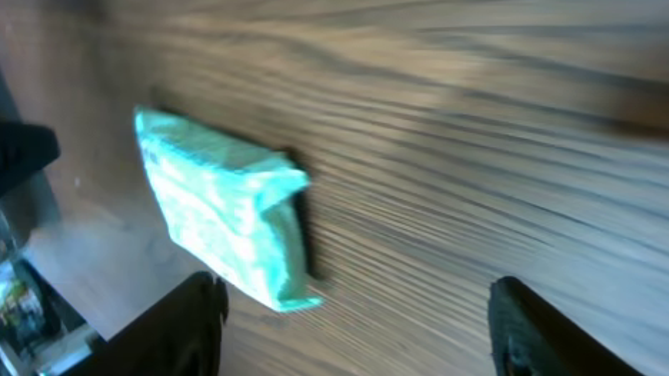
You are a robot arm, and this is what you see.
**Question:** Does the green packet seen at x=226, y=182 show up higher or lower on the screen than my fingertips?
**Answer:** higher

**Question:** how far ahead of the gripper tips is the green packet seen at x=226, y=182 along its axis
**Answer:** 3.4 in

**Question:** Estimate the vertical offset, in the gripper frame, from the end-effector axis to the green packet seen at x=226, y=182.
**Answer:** down: 1.0 in

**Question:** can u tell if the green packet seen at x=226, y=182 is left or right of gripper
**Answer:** left

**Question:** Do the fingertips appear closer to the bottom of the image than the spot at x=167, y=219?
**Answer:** yes

